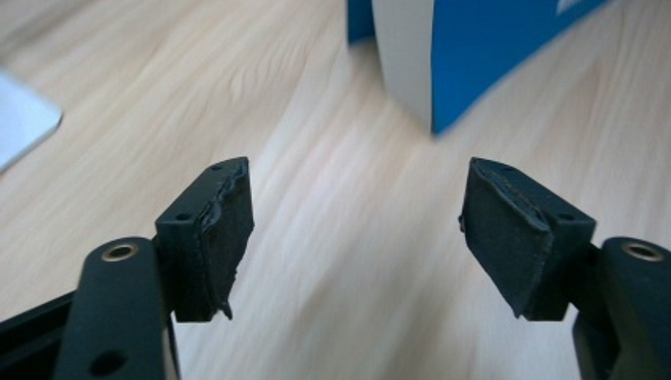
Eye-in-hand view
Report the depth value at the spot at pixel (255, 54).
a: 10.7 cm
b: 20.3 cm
b
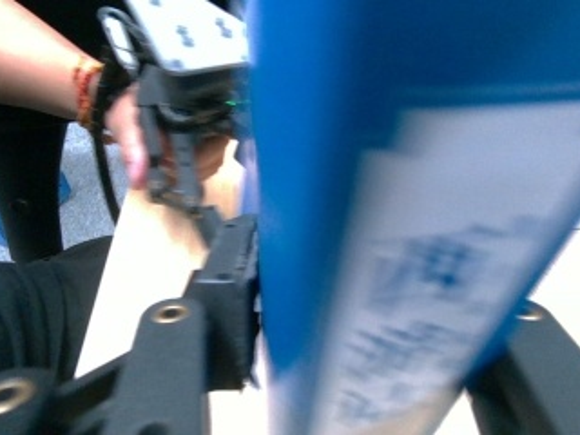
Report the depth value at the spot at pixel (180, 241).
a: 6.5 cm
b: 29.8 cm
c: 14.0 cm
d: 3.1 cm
b
